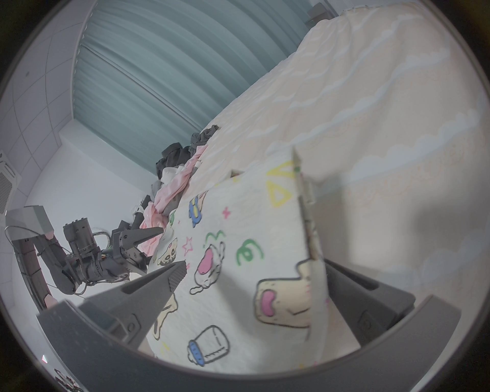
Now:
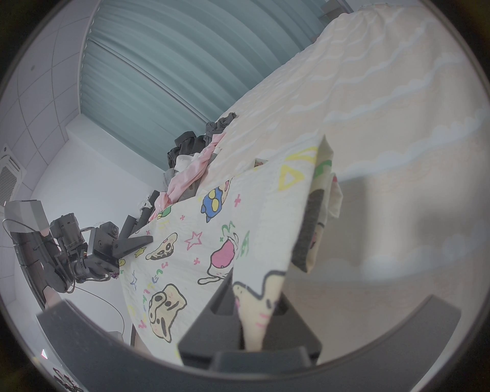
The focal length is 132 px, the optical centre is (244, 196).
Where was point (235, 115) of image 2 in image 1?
[217, 127]
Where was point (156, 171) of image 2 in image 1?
[149, 177]
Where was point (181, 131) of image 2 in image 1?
[170, 140]
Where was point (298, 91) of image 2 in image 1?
[264, 111]
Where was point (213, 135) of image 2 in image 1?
[197, 147]
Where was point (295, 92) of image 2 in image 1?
[262, 111]
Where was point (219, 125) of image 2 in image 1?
[203, 136]
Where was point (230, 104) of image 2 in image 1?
[217, 112]
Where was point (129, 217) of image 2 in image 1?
[122, 221]
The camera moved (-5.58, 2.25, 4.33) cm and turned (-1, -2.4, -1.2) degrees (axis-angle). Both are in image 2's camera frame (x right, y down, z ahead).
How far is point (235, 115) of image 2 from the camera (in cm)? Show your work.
Match in image 1: (217, 127)
Lens distortion: too large to triangulate
Estimated depth ≈ 55.2 cm
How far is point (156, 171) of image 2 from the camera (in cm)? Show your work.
Match in image 1: (149, 177)
Lens distortion: too large to triangulate
Estimated depth ≈ 221.3 cm
